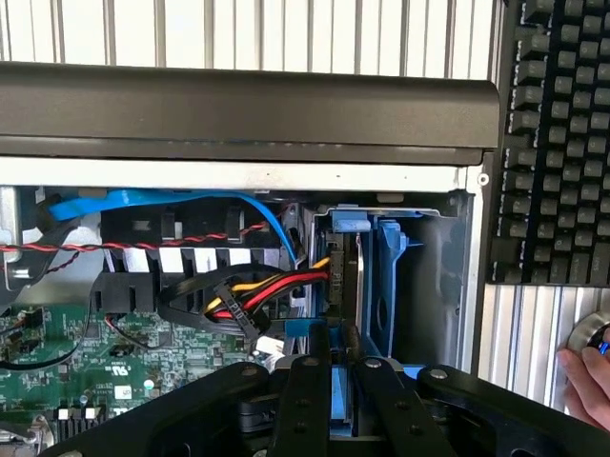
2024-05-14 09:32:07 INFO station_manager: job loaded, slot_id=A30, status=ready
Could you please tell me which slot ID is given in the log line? A30
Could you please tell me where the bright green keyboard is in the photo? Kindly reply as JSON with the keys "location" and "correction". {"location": "upper right", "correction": "The keyboard is black, not bright green."}
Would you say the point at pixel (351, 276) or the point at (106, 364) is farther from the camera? The point at (106, 364).
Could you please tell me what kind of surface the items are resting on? A pale, ridged or slatted surface
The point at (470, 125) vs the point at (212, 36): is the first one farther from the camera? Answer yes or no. No.
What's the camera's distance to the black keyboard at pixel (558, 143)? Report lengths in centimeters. Roughly 29.7 centimetres.
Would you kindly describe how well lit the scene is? The scene is lit well enough to see most things clearly, though the dark gripper and the inside of the case show less detail.
